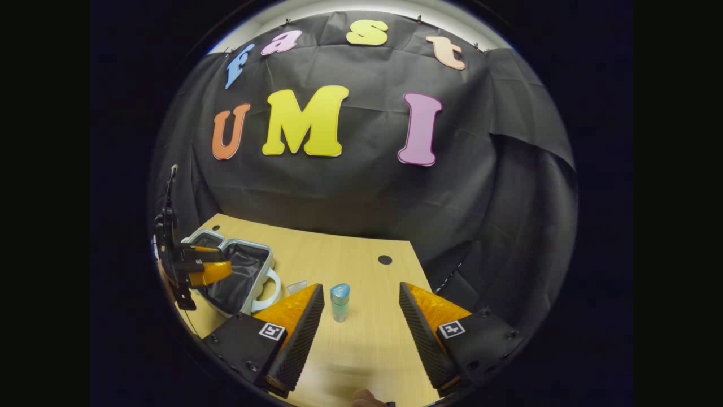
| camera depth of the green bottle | 31.1cm. |
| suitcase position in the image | (249,265) |
